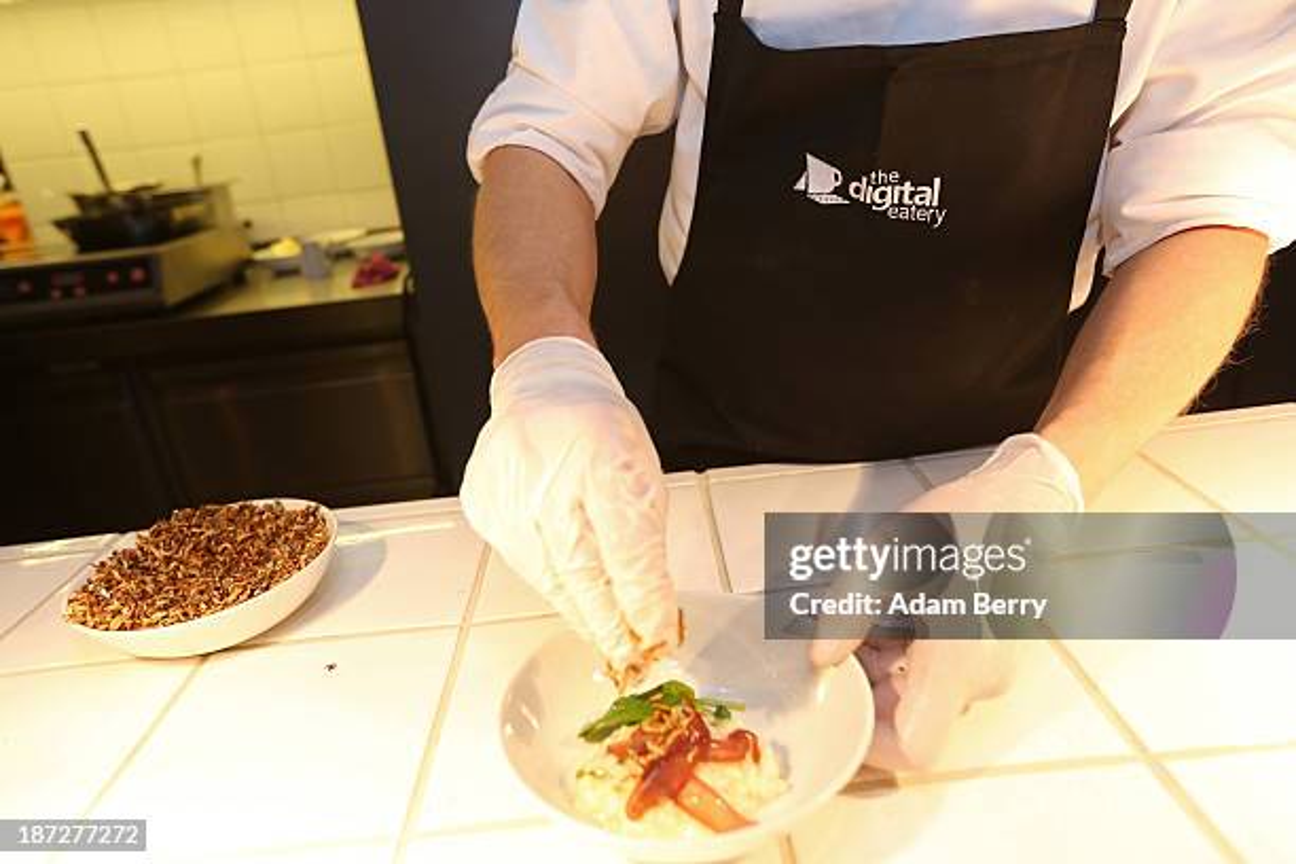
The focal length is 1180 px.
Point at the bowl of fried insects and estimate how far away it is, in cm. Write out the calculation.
Pixel: (204, 577)
Edges: (66, 621), (335, 534)
Apparent size = sqrt((335 - 66)^2 + (621 - 534)^2) = 283 px
Physical size: about 19.4 cm
Depth = focal length * physical size / apparent size = 1180 * 19.4 / 283 = 80.9 cm
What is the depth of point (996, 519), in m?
0.711
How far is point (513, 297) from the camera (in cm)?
81.9
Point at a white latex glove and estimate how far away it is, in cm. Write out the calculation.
Pixel: (574, 498)
Edges: (524, 346), (638, 668)
Apparent size = sqrt((638 - 524)^2 + (668 - 346)^2) = 342 px
Physical size: about 19.2 cm
Depth = focal length * physical size / apparent size = 1180 * 19.2 / 342 = 66.2 cm
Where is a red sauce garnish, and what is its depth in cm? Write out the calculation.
Pixel: (680, 769)
Edges: (608, 750), (757, 761)
Apparent size = sqrt((757 - 608)^2 + (761 - 750)^2) = 149 px
Physical size: about 7.6 cm
Depth = focal length * physical size / apparent size = 1180 * 7.6 / 149 = 60.2 cm
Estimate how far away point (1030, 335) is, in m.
1.039
